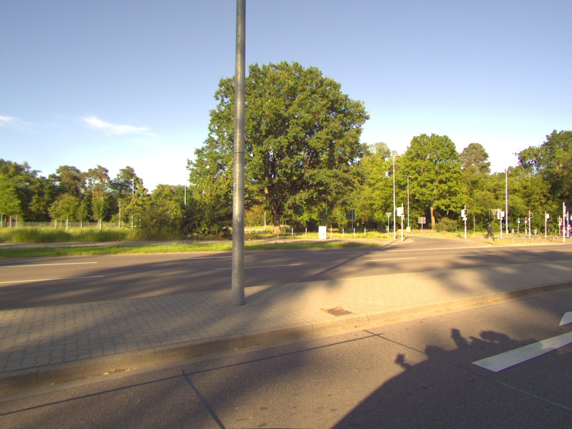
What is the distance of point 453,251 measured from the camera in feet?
55.5

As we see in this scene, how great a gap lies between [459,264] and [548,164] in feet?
290

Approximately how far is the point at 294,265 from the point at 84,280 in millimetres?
5703

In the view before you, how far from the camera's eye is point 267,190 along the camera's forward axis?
4142 centimetres

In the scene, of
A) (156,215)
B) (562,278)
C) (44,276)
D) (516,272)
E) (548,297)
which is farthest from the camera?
(156,215)

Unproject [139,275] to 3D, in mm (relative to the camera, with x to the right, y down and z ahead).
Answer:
(-3560, 1424, 8448)

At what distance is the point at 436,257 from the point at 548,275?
488cm

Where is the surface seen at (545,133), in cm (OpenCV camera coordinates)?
(5768, -1743, 8052)

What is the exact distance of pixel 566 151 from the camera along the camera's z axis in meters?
70.6

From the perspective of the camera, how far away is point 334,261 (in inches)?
476

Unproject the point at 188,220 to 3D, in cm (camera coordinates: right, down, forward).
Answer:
(-739, 40, 2638)

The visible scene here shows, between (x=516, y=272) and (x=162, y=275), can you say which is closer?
(x=162, y=275)

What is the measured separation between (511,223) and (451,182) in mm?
16039

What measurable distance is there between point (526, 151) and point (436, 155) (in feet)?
73.8

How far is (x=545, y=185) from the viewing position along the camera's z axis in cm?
7285

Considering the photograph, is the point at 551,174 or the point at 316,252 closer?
the point at 316,252

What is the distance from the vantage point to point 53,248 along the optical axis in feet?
46.6

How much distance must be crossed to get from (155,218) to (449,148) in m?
69.0

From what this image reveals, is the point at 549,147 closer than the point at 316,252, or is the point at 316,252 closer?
the point at 316,252

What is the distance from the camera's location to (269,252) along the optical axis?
15.2 m

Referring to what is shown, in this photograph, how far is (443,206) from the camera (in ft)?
254

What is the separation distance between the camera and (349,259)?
42.2 feet

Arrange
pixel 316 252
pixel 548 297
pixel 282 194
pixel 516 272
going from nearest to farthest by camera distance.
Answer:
pixel 548 297 < pixel 516 272 < pixel 316 252 < pixel 282 194
